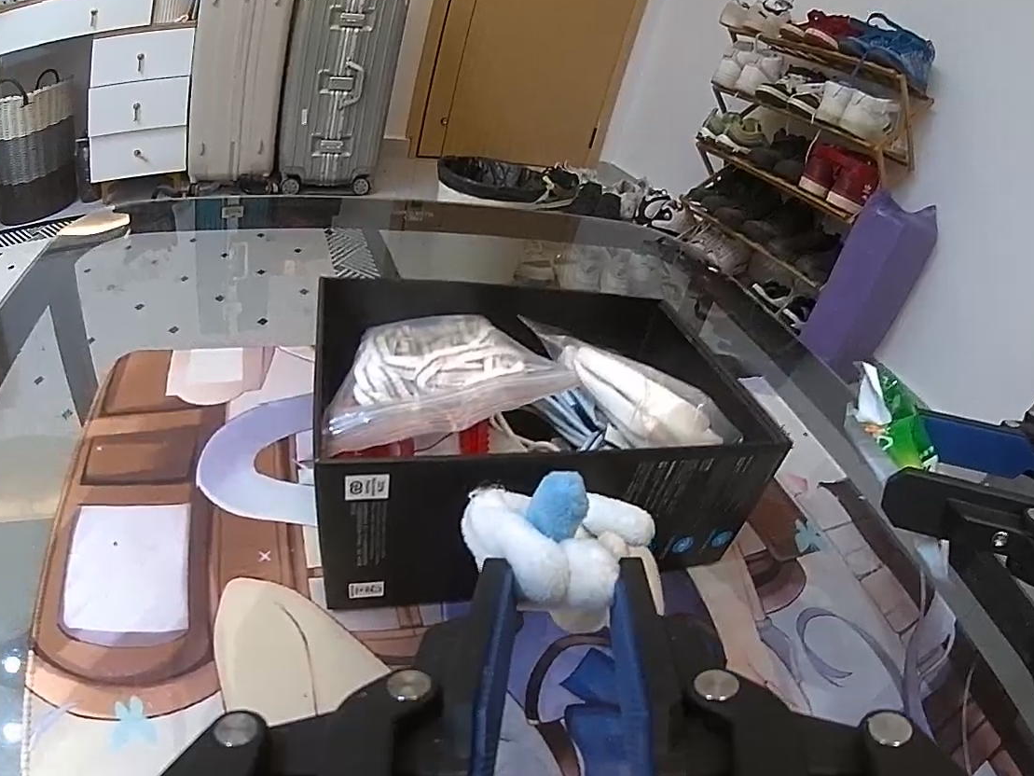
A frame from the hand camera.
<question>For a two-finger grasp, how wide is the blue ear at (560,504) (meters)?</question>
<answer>0.012 m</answer>
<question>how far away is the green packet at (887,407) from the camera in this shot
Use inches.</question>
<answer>7.0 in</answer>
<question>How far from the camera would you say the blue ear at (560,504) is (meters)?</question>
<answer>0.125 m</answer>
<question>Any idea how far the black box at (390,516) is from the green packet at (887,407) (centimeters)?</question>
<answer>16.8 cm</answer>
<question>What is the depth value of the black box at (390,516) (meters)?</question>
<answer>0.166 m</answer>
